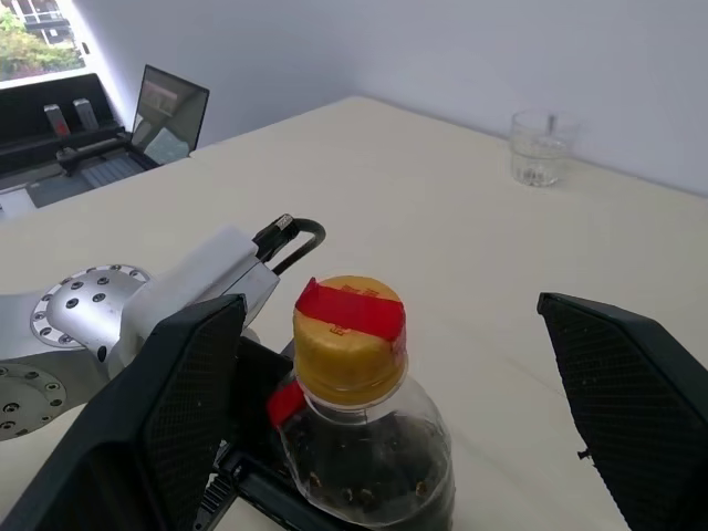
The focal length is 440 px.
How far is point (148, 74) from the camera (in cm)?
104.3
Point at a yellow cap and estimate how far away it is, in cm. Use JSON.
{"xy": [347, 367], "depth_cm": 10.1}
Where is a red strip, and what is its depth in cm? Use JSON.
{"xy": [374, 315], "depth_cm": 10.7}
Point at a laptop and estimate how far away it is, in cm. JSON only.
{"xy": [170, 110], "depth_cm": 99.5}
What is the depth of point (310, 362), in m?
0.106
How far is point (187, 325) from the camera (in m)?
0.076
